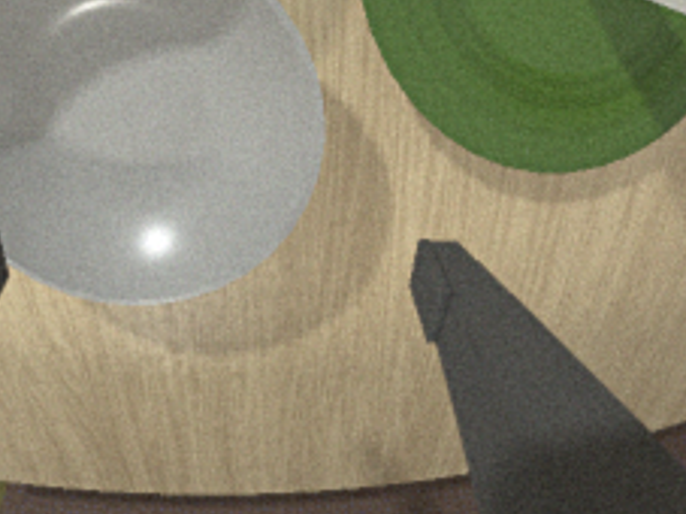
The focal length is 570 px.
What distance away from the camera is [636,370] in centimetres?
39.7

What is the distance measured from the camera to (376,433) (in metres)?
0.383

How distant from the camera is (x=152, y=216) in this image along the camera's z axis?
246 millimetres

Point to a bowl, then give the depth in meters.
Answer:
[122,113], 0.223 meters

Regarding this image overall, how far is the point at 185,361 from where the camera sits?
1.044 feet

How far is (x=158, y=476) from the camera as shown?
388mm

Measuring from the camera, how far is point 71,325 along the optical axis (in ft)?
0.960

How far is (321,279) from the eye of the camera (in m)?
0.296

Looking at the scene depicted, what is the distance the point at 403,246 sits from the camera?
0.291m
